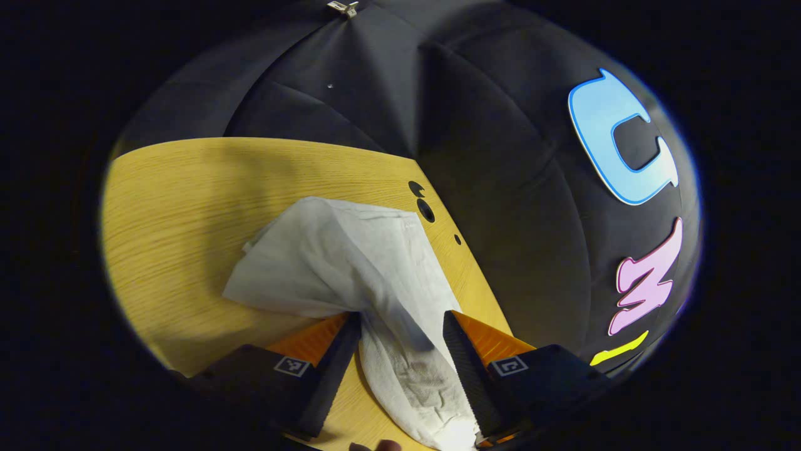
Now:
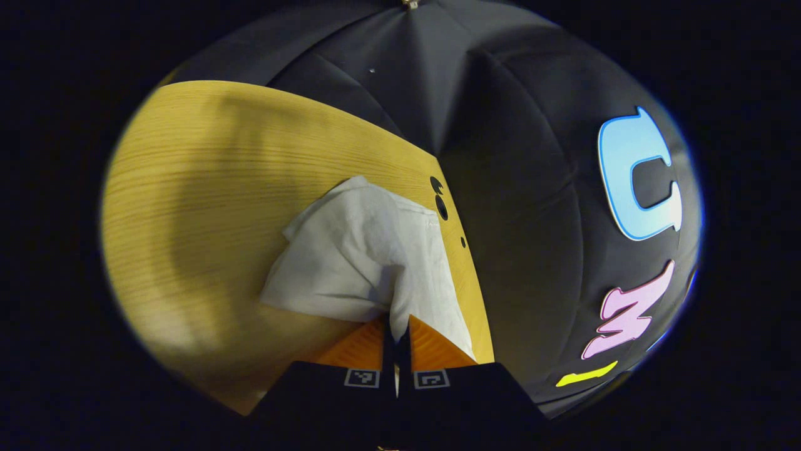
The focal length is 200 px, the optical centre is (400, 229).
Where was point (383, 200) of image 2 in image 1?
[349, 218]
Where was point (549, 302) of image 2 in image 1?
[560, 285]
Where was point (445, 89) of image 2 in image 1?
[406, 91]
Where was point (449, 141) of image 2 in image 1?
[423, 141]
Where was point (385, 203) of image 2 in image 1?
[353, 220]
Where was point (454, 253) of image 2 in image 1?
[448, 252]
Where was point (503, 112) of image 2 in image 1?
[468, 101]
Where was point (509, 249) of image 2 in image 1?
[507, 238]
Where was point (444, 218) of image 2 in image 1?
[430, 220]
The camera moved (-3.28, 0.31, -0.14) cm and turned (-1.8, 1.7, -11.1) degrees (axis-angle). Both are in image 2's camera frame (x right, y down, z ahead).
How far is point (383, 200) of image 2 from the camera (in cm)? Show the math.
Same point in image 1: (349, 218)
Lens distortion: small
With the camera's turn undone = (349, 218) rotated by (1.8, -1.7, 11.1) degrees = (346, 201)
Disparity in x = 346 − 383 = -37 px
Pixels from centre = 346 − 400 = -54 px
Depth = (focal length × move right − pixels from centre × move ahead) ÷ disparity = (200 × (-3.28) − (-54) × (-0.14)) ÷ (-37) = (-656 − 7.56) ÷ (-37) = -663.56 ÷ (-37) = 17.9 cm
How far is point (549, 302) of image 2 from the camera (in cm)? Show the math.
Same point in image 1: (560, 285)
Lens distortion: too large to triangulate
Depth ≈ 34.5 cm
